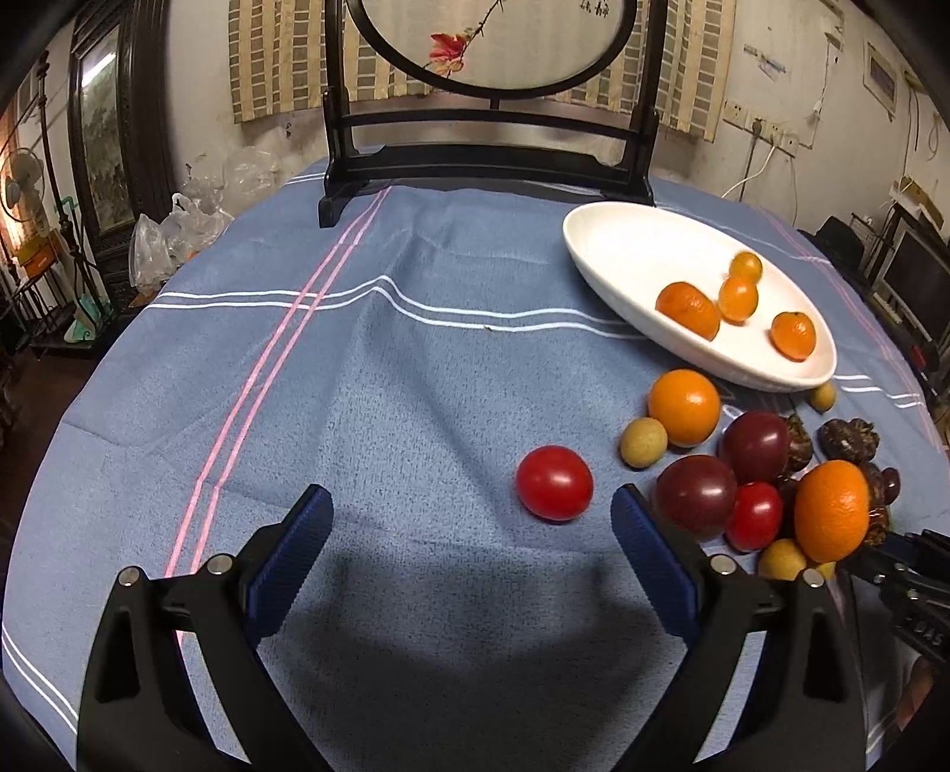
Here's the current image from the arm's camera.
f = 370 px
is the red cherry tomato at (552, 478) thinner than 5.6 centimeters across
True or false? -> True.
